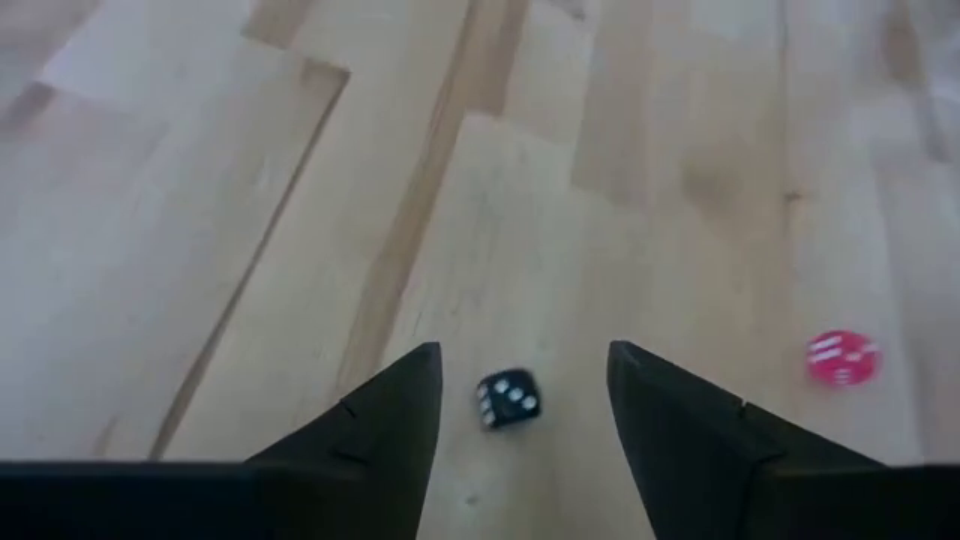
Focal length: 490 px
A tight bounding box around the small pink die at 837,357 must grow to also include the small black die at 509,399. Which side edge has to be pushed outward, the right or left one? Answer: left
If you scanned the image starting at its left edge, which would you reach last, the small black die at 509,399 or the small pink die at 837,357? Answer: the small pink die
